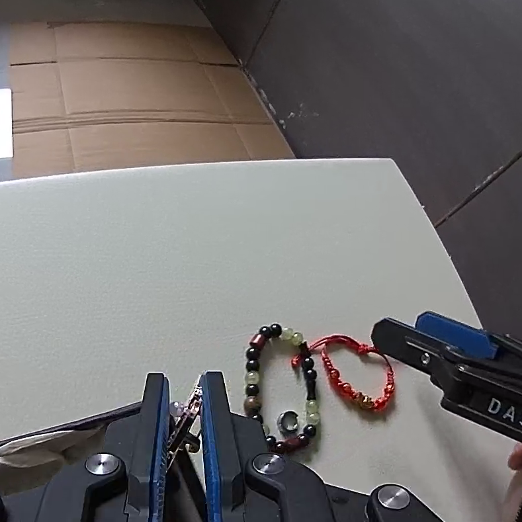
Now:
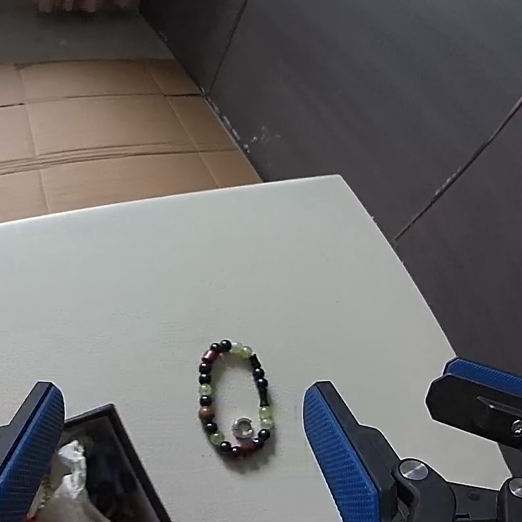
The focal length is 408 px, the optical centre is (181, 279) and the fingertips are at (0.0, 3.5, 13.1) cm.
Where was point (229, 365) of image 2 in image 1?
[278, 352]
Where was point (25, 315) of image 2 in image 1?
[53, 280]
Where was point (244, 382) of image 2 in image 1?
[292, 371]
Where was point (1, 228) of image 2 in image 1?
[29, 184]
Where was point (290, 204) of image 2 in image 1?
[337, 183]
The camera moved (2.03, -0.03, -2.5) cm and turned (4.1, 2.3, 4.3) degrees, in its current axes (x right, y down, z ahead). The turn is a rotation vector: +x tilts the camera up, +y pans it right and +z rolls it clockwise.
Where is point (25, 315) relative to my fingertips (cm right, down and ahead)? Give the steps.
In image 1: (53, 280)
Lens distortion: too large to triangulate
Depth ≈ 23.4 cm
Right of the camera ≈ -9.4 cm
Down from the camera ≈ 2.2 cm
From the fingertips = (right, down, depth) − fingertips = (-9.4, 2.2, 23.4) − (0.0, 3.5, 13.1) = (-9.4, -1.3, 10.3) cm
Would the fingertips close on that exact spot? no
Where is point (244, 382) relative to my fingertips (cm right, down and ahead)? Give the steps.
In image 1: (292, 371)
Lens distortion: too large to triangulate
Depth ≈ 25.0 cm
Right of the camera ≈ 4.0 cm
Down from the camera ≈ 6.5 cm
From the fingertips = (right, down, depth) − fingertips = (4.0, 6.5, 25.0) − (0.0, 3.5, 13.1) = (4.0, 3.0, 11.9) cm
Would the fingertips close on that exact spot? no
